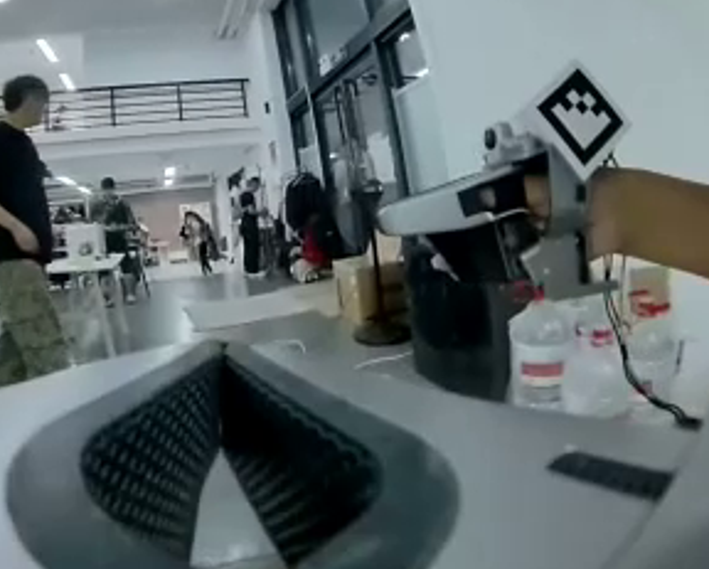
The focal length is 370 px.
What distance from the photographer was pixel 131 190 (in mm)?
5764

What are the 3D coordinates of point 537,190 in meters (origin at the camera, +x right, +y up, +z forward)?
(0.136, 0.060, 0.274)

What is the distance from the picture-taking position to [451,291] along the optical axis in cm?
189.1

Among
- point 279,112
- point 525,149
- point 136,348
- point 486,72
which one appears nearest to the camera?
point 525,149

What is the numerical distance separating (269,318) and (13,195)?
250.4cm

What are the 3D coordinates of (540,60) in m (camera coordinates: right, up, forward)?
(1.129, 1.138, 1.883)

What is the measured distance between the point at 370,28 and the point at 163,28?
4.867 meters

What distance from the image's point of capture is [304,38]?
15.020 ft

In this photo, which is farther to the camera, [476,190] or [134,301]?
[134,301]

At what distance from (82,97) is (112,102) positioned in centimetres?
65.3

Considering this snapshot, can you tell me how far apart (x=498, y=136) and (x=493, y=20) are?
93.07 inches

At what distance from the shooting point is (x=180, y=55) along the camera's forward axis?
5365 mm

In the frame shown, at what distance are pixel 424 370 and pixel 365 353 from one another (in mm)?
529

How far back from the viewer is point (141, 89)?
5.124 metres

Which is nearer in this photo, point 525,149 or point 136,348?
point 525,149

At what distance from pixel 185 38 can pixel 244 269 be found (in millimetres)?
4547

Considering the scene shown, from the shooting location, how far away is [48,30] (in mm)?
4144

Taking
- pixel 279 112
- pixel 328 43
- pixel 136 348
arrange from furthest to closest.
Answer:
pixel 279 112, pixel 328 43, pixel 136 348

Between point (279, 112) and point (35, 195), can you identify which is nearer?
point (35, 195)

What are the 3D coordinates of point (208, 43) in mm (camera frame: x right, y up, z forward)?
(-2517, 4467, 5546)

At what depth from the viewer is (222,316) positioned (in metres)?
3.578

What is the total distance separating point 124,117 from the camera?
16.755 ft

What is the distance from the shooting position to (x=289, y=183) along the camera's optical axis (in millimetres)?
5019
